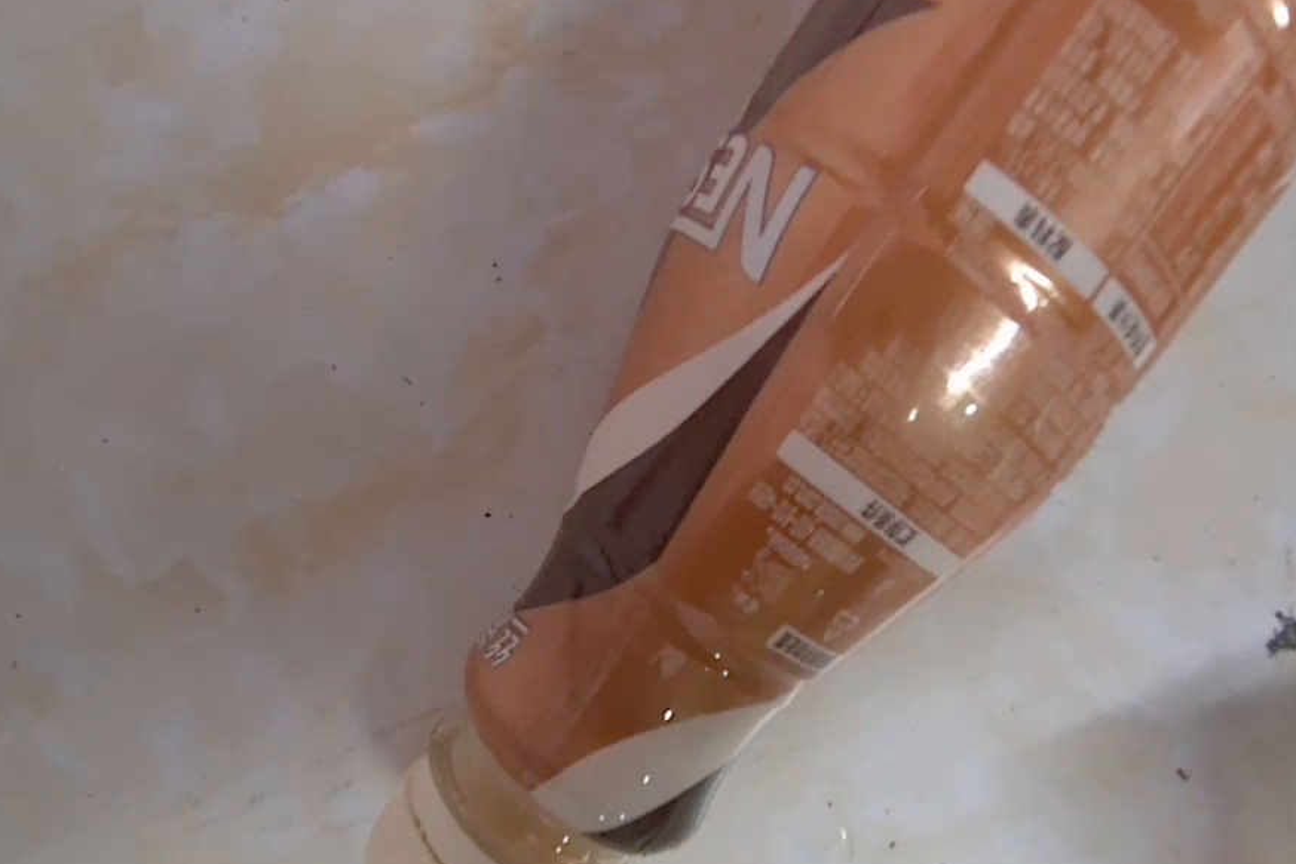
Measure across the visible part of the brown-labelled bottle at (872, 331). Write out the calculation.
Actual span ≈ 5.4 cm
Endpoints: (683, 194), (1069, 473)
Apparent span = √((1069 − 683)² + (473 − 194)²) = 476 px
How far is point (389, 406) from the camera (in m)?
0.16
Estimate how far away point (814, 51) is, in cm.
11.3
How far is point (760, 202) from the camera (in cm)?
11.1
